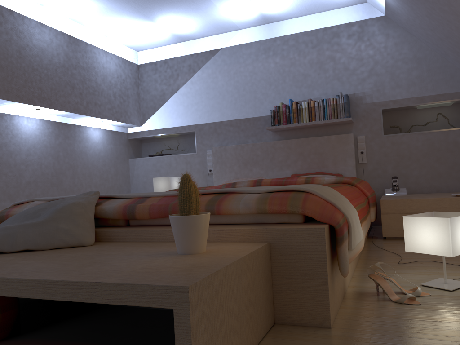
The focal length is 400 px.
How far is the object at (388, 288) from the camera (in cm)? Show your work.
Edges: (368, 274), (418, 304)
Actual size ≈ 25.0 cm
Apparent size = sqrt((418 - 368)^2 + (304 - 274)^2) = 58 px
Depth = focal length * actual size / apparent size = 400 * 25.0 / 58 = 172.4 cm
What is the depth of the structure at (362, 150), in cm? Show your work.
Edges: (361, 136), (362, 162)
Actual size ≈ 28.5 cm
Apparent size = sqrt((362 - 361)^2 + (162 - 136)^2) = 26 px
Depth = focal length * actual size / apparent size = 400 * 28.5 / 26 = 438.5 cm
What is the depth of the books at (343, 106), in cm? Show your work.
Edges: (341, 92), (343, 118)
Actual size ≈ 27.8 cm
Apparent size = sqrt((343 - 341)^2 + (118 - 92)^2) = 26 px
Depth = focal length * actual size / apparent size = 400 * 27.8 / 26 = 427.7 cm
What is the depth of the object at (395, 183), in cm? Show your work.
Edges: (395, 176), (395, 192)
Actual size ≈ 15.8 cm
Apparent size = 192 - 176 = 16 px
Depth = focal length * actual size / apparent size = 400 * 15.8 / 16 = 395.0 cm
